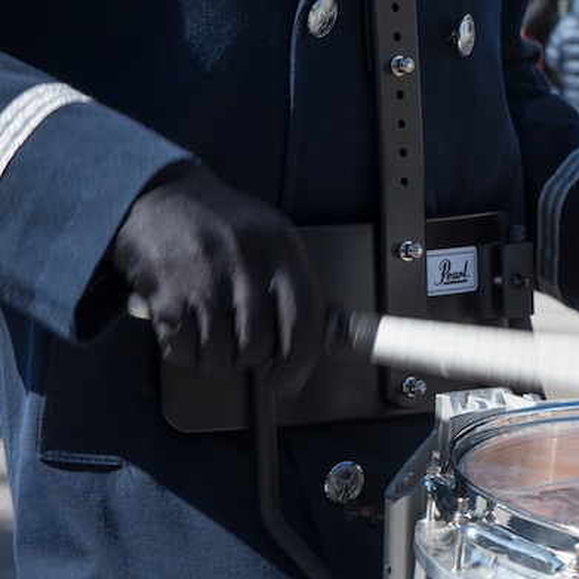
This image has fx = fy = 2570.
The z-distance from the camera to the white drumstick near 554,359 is 1.56 m.
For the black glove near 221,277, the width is 0.10 m.
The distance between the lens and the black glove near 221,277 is 1.45 m.
